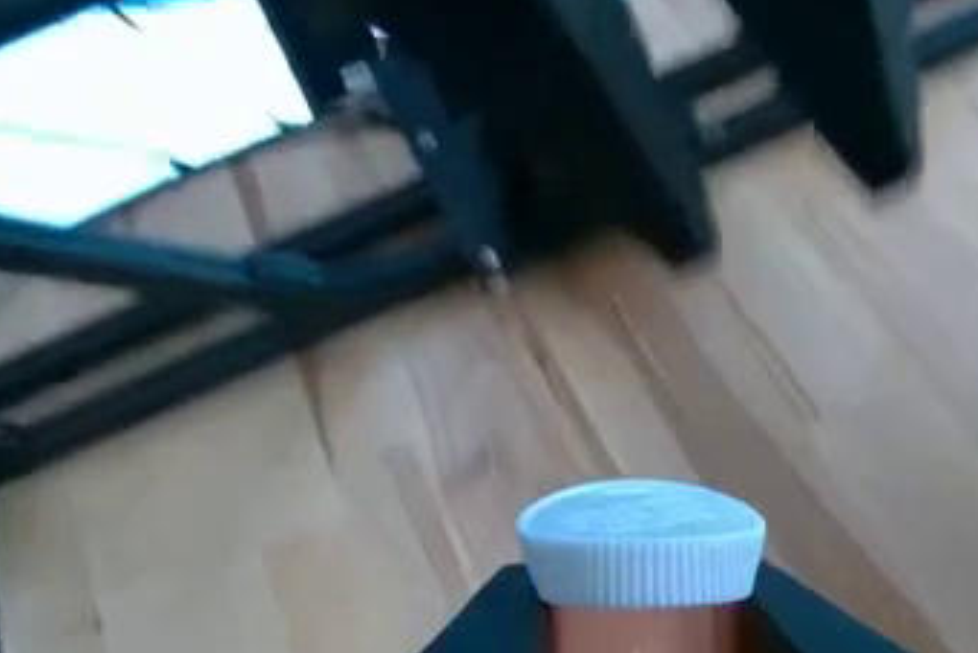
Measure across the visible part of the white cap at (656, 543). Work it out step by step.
Physical size ≈ 2.4 cm
Opposite edges: (522, 543), (763, 543)
Apparent size = 763 - 522 = 241 px
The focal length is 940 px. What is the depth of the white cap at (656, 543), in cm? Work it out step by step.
Depth = focal length · physical size / apparent size = 940 · 2.4 / 241 = 9.4 cm
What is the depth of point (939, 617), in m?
0.39
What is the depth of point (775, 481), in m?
0.43
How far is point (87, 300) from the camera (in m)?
0.56
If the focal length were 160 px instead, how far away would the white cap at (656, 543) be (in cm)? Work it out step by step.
Depth = focal length · physical size / apparent size = 160 · 2.4 / 241 = 1.6 cm
